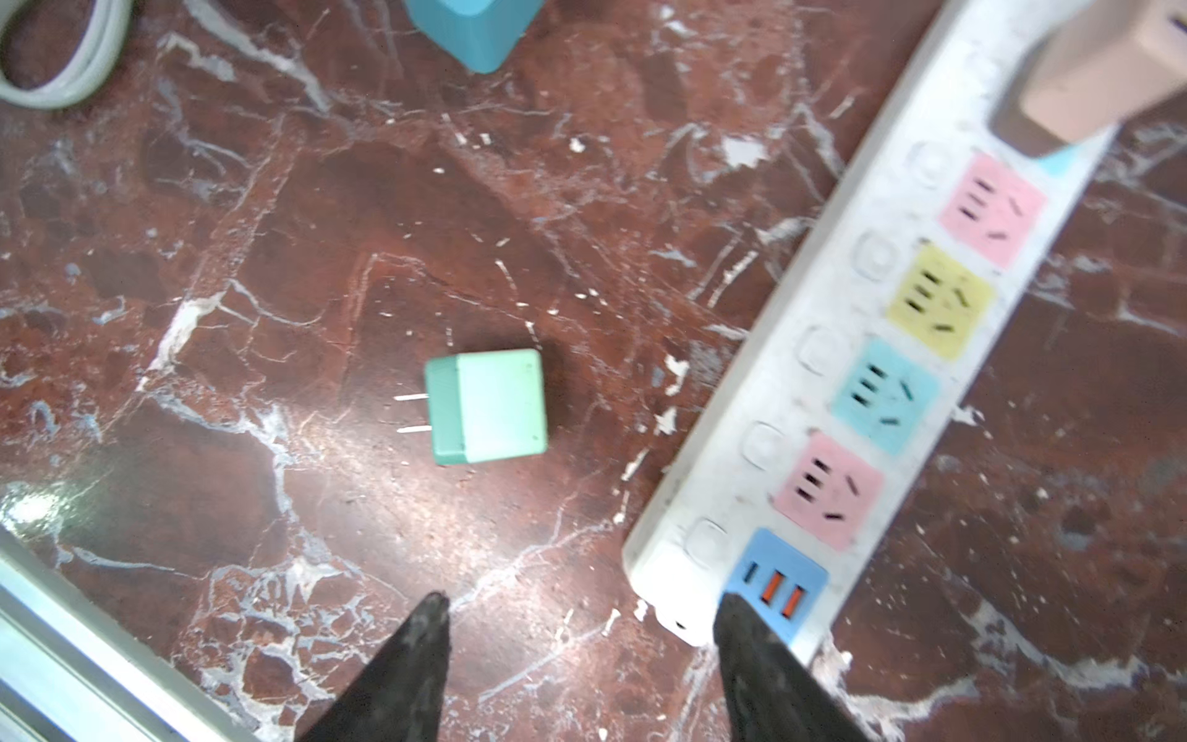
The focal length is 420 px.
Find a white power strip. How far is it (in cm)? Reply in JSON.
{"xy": [781, 493], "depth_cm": 16.6}
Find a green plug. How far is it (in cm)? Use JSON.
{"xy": [488, 421], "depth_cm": 16.8}
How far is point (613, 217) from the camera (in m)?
0.196
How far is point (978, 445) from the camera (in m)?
0.200
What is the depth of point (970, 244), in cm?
16.9
